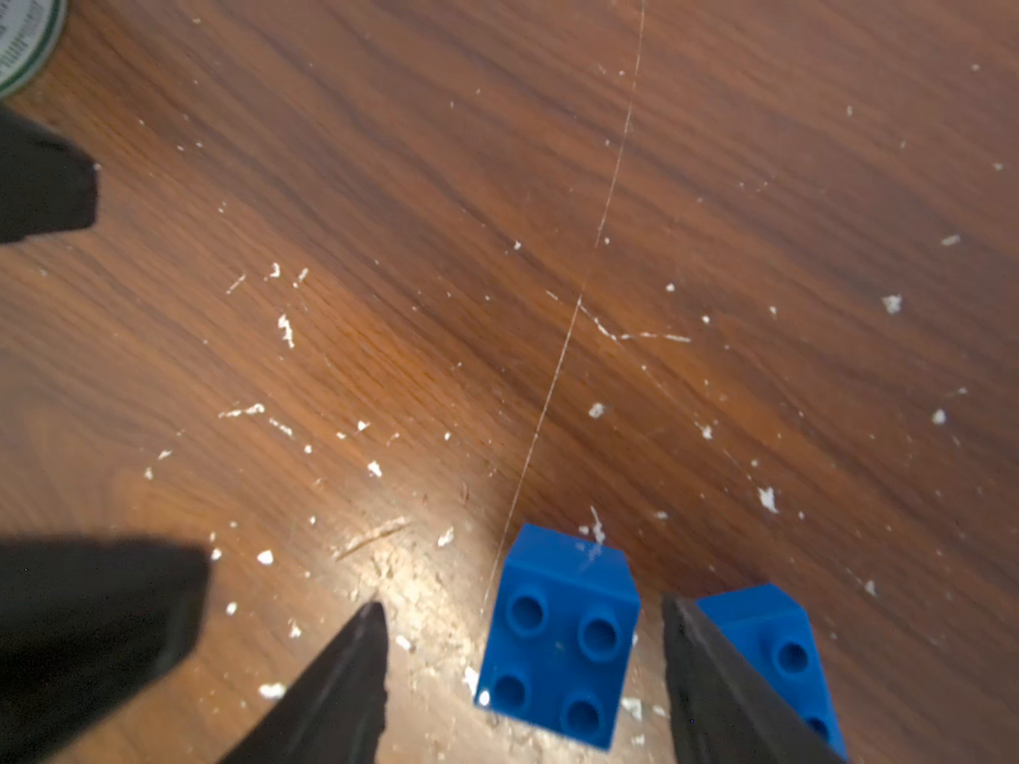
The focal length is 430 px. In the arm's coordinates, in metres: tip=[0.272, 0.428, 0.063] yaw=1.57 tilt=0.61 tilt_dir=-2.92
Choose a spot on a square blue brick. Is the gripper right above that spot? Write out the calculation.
Square blue brick: pixel (562, 635)
Where the gripper would land: (513, 628)
Offset right in the picture ≈ 0.010 m
Offset up in the picture ≈ -0.001 m
Picture right, in the arm's axes = (cos(yaw), sin(yaw)) = (cos(1.57), sin(1.57)) = (0.001, 1.000)
Picture up, in the arm's axes = (-sin(yaw), cos(yaw)) = (-1.000, 0.001)
Move = offset right × picture right + offset up × picture up = 0.010 × (0.001, 1.000) + (-0.001) × (-1.000, 0.001) = (0.001, 0.010) m
New position = tip + move = (0.272, 0.428) + (0.001, 0.010) = (0.273, 0.438) m
Distance to move = √(0.001² + 0.010²) = 0.010 m
Lined up (within 0.02 m)? 0.010 < 0.02, so yes
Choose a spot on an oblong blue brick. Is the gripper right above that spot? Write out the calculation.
Oblong blue brick: pixel (786, 649)
Where the gripper would land: (513, 628)
Offset right in the picture ≈ 0.065 m
Offset up in the picture ≈ -0.009 m
Picture right, in the arm's axes = (cos(yaw), sin(yaw)) = (cos(1.57), sin(1.57)) = (0.001, 1.000)
Picture up, in the arm's axes = (-sin(yaw), cos(yaw)) = (-1.000, 0.001)
Move = offset right × picture right + offset up × picture up = 0.065 × (0.001, 1.000) + (-0.009) × (-1.000, 0.001) = (0.009, 0.065) m
New position = tip + move = (0.272, 0.428) + (0.009, 0.065) = (0.281, 0.493) m
Distance to move = √(0.009² + 0.065²) = 0.066 m
Lined up (within 0.02 m)? 0.066 ≥ 0.02, so no
